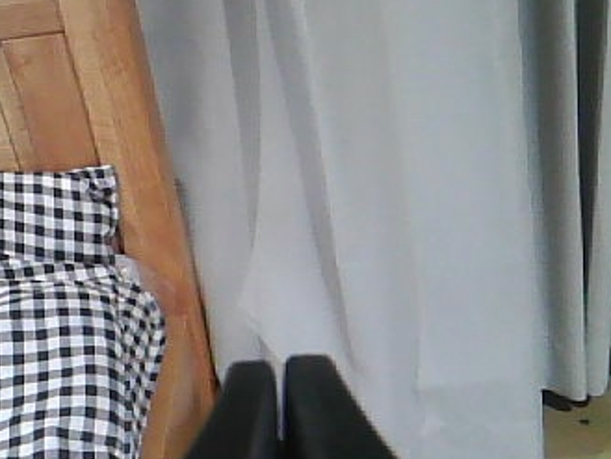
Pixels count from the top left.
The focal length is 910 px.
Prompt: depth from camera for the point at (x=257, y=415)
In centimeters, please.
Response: 10.0

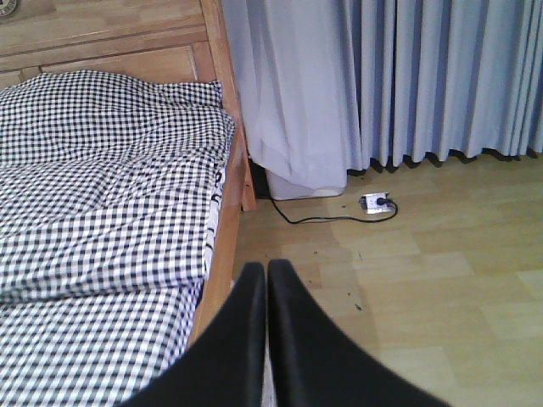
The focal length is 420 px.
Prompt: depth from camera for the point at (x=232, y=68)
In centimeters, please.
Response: 164.2

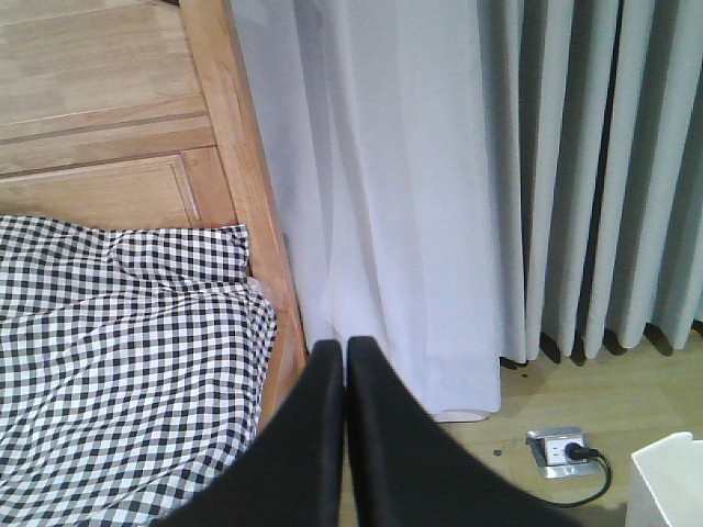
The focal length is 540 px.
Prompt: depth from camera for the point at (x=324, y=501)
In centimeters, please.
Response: 6.2

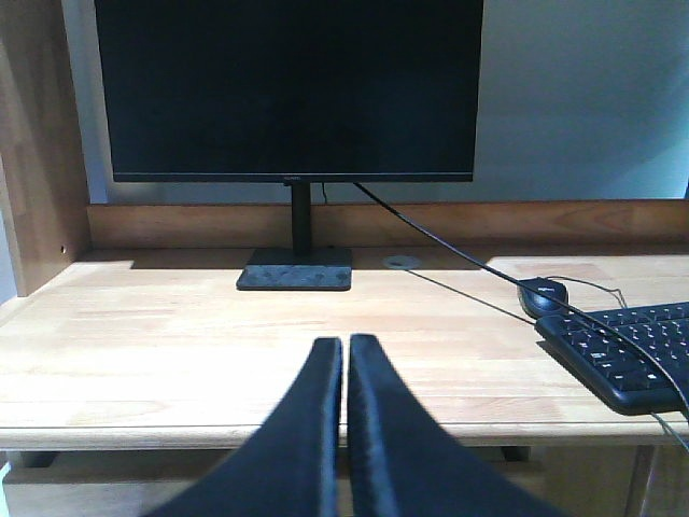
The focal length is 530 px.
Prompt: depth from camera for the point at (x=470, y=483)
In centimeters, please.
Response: 6.5

